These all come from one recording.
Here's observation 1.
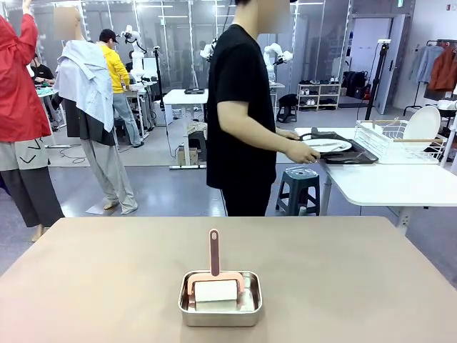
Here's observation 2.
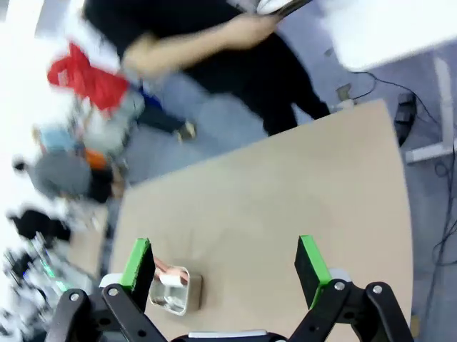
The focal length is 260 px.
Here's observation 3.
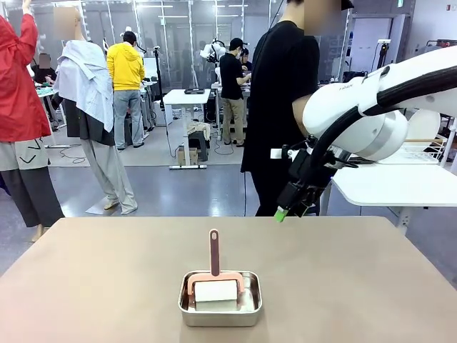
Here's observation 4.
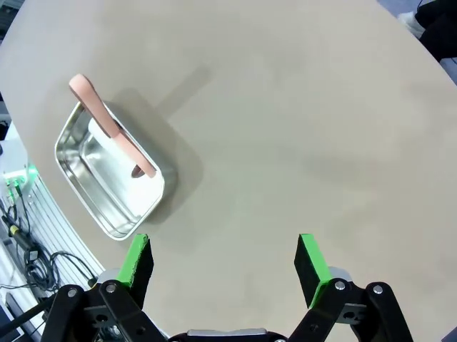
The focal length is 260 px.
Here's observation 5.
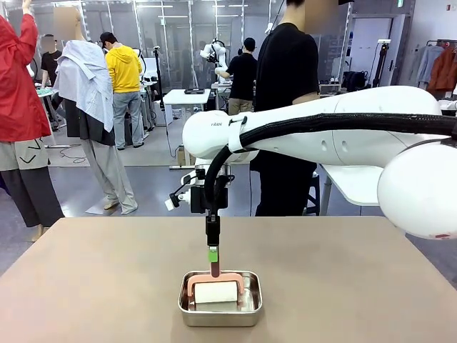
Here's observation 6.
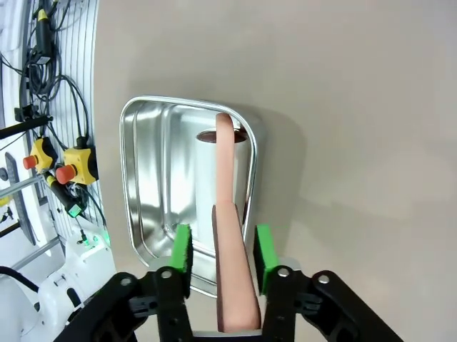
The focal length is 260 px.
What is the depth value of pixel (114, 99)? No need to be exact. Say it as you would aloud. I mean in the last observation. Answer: Two hundred eighty-three millimetres.
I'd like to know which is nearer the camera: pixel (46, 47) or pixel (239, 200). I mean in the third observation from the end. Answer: Pixel (239, 200).
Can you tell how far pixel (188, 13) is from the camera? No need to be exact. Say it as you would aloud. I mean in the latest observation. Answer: Two hundred ten millimetres.
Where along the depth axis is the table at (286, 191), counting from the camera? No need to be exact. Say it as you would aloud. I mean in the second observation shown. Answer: Five hundred eighty-five millimetres.
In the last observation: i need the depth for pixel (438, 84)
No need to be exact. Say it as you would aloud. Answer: One hundred forty-three millimetres.
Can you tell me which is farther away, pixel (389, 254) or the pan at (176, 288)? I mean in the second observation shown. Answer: The pan at (176, 288).
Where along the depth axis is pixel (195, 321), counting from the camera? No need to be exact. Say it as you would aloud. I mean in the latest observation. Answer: Three hundred sixty-three millimetres.
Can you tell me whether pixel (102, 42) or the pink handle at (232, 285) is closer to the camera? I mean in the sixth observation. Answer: The pink handle at (232, 285).
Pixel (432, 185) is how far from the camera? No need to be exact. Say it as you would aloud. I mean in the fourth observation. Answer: Two hundred sixty millimetres.
